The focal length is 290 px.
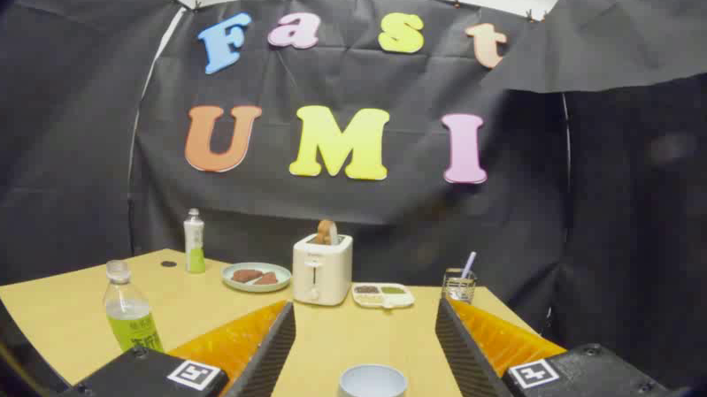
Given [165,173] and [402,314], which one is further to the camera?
[165,173]

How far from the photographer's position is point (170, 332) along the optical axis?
386 millimetres

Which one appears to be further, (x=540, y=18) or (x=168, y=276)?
(x=540, y=18)

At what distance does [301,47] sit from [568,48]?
3.487ft

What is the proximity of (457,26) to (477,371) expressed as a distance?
1.334m

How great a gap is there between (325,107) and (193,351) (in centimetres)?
102.3

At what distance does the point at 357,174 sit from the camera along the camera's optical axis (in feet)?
3.209

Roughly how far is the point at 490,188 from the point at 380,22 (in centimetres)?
90.0

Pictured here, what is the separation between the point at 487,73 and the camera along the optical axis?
0.936 metres

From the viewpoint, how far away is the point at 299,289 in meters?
0.649

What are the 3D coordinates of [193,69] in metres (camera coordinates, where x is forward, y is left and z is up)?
(1.014, 0.742, 0.664)

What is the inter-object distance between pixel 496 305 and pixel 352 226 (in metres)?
0.548

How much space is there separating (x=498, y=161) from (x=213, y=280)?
1.056m

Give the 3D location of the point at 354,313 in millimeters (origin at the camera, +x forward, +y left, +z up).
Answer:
(614, 1, -307)

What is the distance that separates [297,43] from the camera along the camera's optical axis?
0.994 metres

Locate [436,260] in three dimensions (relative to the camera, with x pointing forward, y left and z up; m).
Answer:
(0.954, -0.290, -0.252)

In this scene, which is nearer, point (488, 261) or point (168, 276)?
point (168, 276)

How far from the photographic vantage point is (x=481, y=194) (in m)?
0.950

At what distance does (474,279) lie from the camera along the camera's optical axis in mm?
634

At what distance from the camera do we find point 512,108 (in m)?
0.929

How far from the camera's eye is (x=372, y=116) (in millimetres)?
991
